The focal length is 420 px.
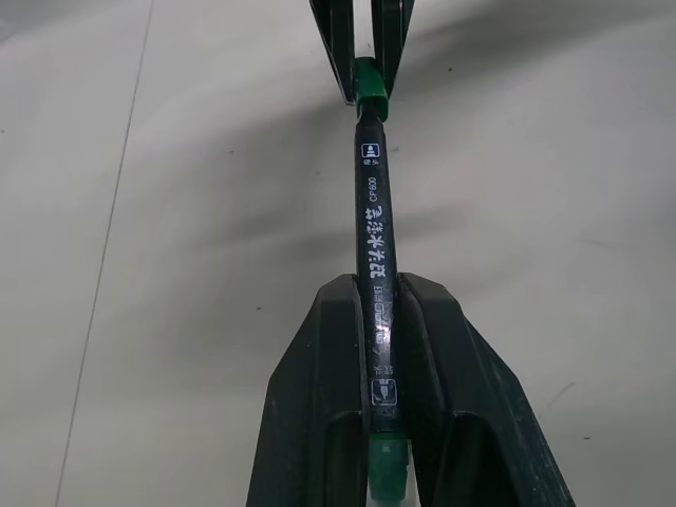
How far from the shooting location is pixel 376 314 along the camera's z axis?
0.284 feet

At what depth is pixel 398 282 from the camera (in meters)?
0.091

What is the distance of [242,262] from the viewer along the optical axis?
0.233m

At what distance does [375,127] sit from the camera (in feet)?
0.383

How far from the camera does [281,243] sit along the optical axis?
231 mm

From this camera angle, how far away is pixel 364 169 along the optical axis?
0.109 m

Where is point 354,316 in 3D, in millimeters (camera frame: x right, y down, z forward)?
(3, 11, 74)

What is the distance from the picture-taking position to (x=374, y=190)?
10.5 centimetres

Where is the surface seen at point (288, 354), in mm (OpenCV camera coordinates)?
(-8, 17, 72)

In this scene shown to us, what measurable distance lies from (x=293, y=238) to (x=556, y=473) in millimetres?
187

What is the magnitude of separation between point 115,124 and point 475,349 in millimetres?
355

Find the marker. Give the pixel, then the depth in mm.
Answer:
[375, 233], 98 mm

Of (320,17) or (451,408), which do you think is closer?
(451,408)

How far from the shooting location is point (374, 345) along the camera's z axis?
8.3 cm

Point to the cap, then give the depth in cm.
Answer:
(370,83), 12.8 cm

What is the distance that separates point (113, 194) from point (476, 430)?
0.994 feet

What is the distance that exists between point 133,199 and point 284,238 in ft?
0.416

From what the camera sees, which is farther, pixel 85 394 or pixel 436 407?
pixel 85 394

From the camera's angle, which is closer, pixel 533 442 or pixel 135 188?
pixel 533 442
